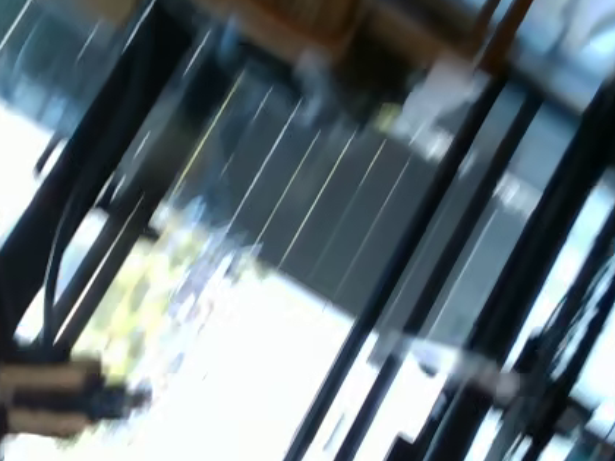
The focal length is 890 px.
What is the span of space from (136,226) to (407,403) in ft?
3.183

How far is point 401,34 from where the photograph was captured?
221.6cm

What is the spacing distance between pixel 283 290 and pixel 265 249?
139mm

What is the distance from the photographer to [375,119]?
236.9 centimetres

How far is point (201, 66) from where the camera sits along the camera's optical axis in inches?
106.64

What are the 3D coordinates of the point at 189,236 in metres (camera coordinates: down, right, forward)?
(0.018, -0.363, 2.733)

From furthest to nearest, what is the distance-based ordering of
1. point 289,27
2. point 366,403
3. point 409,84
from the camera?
1. point 366,403
2. point 409,84
3. point 289,27

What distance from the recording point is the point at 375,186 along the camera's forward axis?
2742mm

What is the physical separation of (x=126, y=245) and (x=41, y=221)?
0.862 ft

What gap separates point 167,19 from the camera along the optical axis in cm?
266.0

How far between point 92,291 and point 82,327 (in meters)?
0.109

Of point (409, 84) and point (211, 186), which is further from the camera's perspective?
point (211, 186)

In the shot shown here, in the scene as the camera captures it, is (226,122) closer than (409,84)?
No

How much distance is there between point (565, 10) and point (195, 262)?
50.52 inches

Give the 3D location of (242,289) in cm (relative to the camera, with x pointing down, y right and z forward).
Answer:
(18.1, -20.2, 275.3)

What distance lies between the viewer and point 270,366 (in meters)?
2.756

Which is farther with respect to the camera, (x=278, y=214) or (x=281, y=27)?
(x=278, y=214)

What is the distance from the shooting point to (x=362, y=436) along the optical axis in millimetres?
2657

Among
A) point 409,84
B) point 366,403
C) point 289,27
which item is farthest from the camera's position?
point 366,403

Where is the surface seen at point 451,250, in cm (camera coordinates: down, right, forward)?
(6.1, 43.4, 270.0)

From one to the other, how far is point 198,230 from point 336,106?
683mm

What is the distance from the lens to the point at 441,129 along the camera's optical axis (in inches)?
106.76

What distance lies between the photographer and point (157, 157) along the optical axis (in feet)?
8.790
